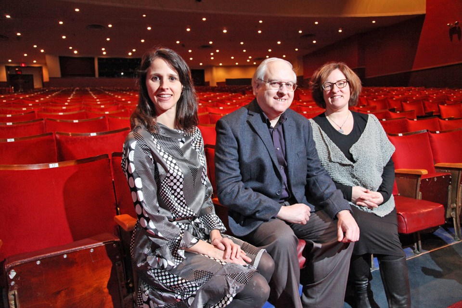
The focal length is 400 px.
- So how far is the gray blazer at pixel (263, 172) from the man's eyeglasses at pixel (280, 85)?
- approximately 1.1 ft
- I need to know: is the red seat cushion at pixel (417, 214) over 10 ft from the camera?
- no
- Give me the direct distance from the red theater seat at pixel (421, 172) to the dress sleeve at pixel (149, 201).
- approximately 4.7 ft
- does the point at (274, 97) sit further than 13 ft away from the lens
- no
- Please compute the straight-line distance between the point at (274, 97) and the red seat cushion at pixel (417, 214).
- approximately 2.8 ft
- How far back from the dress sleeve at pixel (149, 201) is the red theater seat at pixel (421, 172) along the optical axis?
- approximately 2.5 ft
